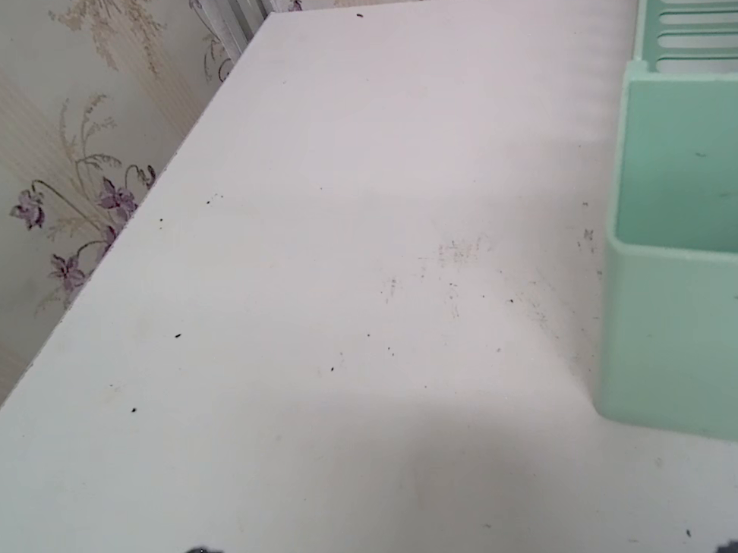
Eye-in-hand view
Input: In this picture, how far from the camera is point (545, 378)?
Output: 7.3 inches
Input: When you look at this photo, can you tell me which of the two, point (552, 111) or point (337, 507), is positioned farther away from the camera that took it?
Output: point (552, 111)
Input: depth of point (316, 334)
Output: 9.4 inches
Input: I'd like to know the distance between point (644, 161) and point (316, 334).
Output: 6.0 inches
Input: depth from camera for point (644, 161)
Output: 6.1 inches
